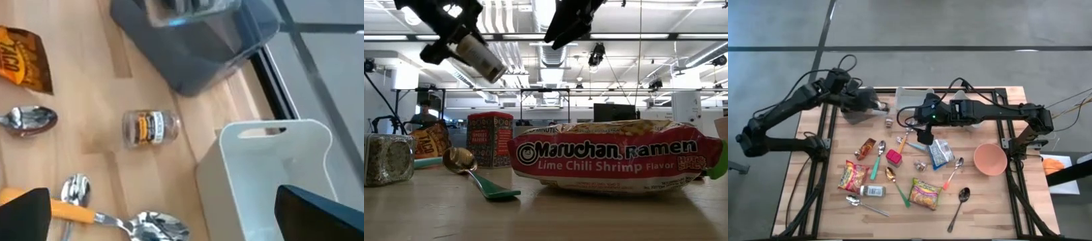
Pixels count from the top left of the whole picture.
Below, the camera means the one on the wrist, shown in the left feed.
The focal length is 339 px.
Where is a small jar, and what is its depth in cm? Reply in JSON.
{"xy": [150, 128], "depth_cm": 35.9}
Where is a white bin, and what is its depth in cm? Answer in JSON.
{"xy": [249, 204], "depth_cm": 39.1}
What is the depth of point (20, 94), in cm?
38.1
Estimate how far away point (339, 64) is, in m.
1.868
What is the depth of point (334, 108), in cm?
170.8
